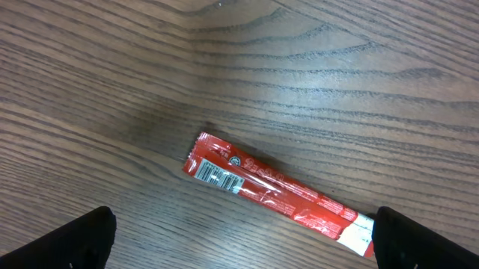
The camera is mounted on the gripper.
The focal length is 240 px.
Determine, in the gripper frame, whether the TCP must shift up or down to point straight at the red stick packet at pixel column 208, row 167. Down
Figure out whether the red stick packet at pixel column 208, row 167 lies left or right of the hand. Left
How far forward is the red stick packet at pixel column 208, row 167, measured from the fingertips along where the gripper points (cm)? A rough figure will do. About 7 centimetres
